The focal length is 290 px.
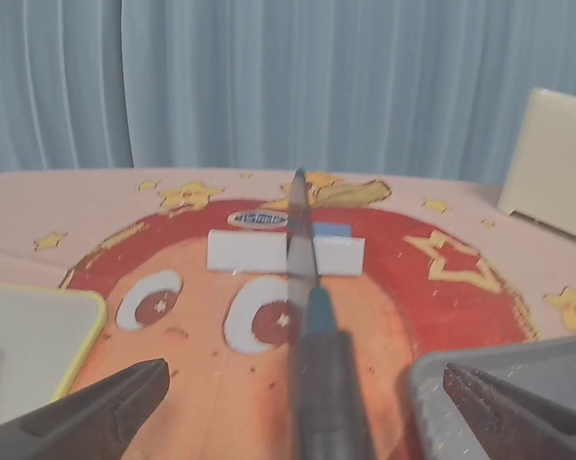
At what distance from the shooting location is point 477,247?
9.69 inches

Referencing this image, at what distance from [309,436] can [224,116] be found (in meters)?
0.94

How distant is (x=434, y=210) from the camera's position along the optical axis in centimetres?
31.7

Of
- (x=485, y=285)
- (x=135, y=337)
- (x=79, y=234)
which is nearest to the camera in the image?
(x=135, y=337)

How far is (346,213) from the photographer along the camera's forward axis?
307 millimetres

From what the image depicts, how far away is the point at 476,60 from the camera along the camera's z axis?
2.330 ft

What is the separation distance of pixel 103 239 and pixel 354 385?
10.44 inches

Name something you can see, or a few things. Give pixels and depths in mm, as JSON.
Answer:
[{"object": "knife", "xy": [327, 455], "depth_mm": 58}]

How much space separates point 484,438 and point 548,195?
326mm

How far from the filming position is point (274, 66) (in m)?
0.78

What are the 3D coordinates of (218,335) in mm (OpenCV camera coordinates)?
(-41, 62, 165)

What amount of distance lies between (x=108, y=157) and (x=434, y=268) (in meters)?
1.04

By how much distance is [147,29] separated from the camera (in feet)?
2.39

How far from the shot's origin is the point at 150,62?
78.2 centimetres

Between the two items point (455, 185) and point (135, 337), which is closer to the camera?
point (135, 337)

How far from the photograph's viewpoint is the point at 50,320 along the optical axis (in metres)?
0.16

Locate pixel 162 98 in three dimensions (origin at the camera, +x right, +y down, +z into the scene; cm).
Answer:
(-40.2, -41.3, 84.8)

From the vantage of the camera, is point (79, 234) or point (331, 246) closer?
point (331, 246)
